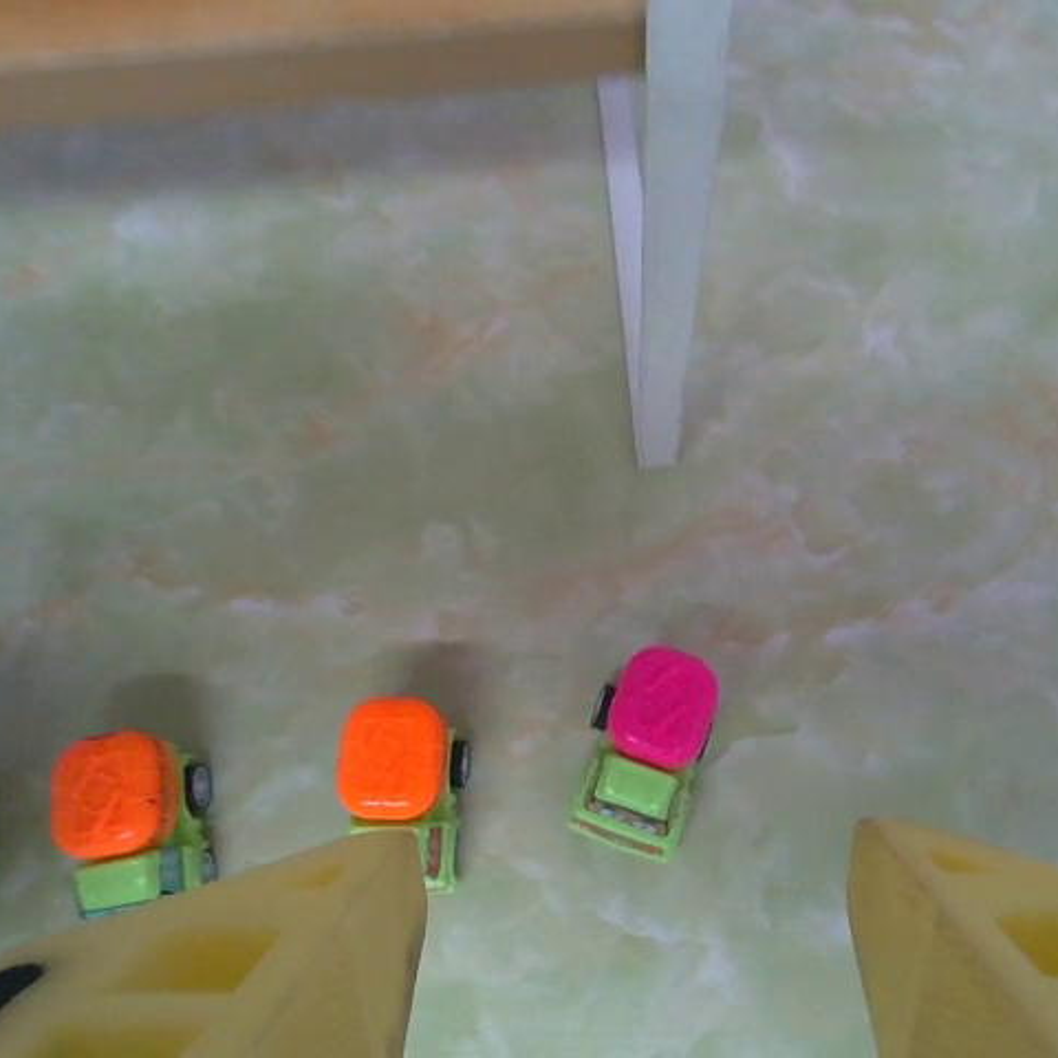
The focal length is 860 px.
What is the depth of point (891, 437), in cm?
27.5
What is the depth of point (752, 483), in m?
0.270
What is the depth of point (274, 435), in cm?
27.5
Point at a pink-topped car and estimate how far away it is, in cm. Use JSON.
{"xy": [655, 710], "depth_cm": 21.5}
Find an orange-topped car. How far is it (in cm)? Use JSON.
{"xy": [133, 794], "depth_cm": 20.7}
